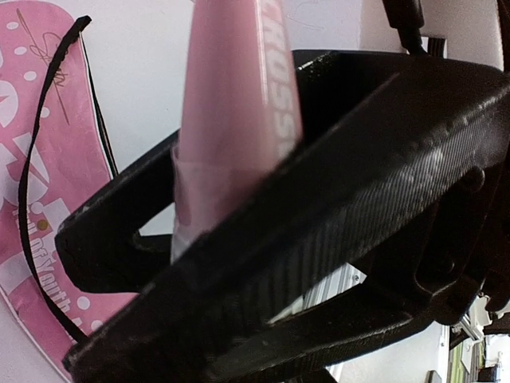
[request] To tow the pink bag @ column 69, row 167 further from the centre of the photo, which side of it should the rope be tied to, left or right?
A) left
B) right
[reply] A
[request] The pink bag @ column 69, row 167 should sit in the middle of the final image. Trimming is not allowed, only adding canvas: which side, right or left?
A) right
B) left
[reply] B
